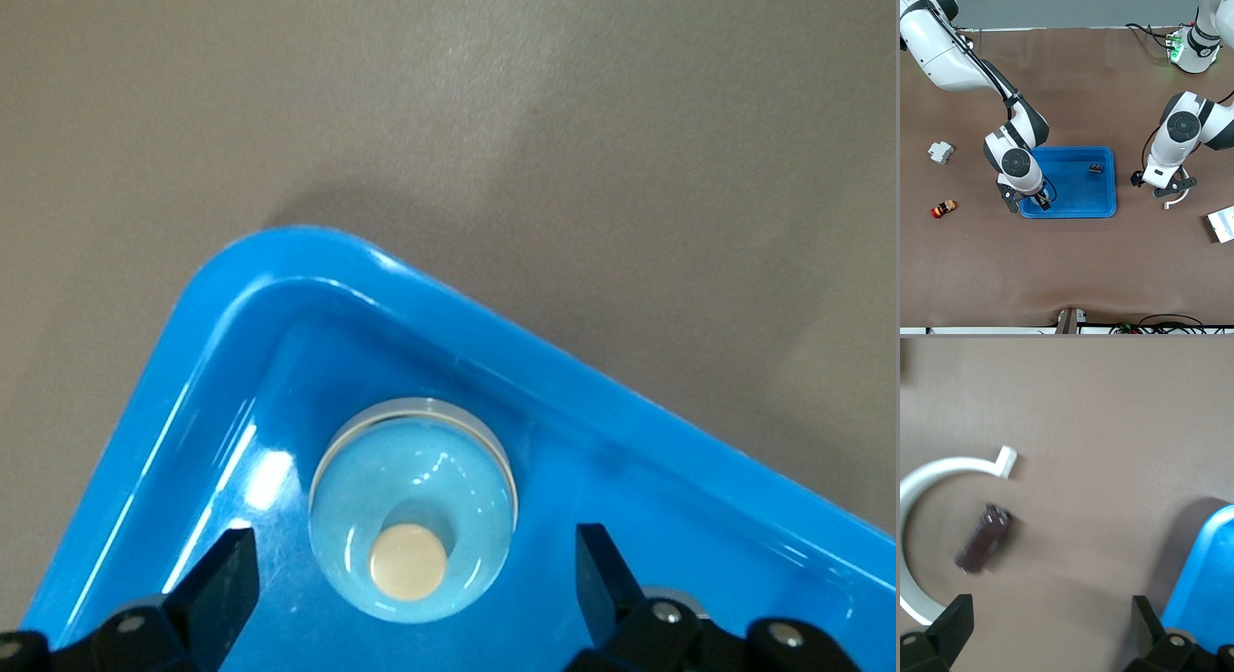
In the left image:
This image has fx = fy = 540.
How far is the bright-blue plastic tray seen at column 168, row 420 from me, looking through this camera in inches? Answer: about 5.4 inches
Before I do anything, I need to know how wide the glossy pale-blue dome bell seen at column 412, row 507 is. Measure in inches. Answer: about 2.3 inches
